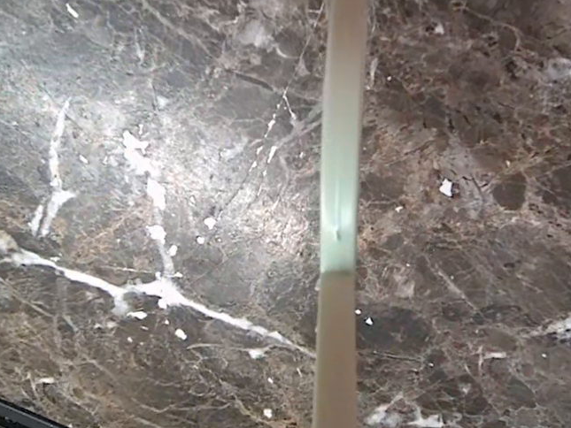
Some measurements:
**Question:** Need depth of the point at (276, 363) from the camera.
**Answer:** ~327 millimeters

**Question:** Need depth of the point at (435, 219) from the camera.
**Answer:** ~282 millimeters

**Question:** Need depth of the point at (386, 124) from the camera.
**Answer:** ~266 millimeters

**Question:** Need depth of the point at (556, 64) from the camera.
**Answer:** ~247 millimeters

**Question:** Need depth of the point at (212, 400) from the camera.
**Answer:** ~341 millimeters

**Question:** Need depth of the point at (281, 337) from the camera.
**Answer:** ~319 millimeters

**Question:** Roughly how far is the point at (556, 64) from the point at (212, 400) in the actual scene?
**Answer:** ~241 millimeters

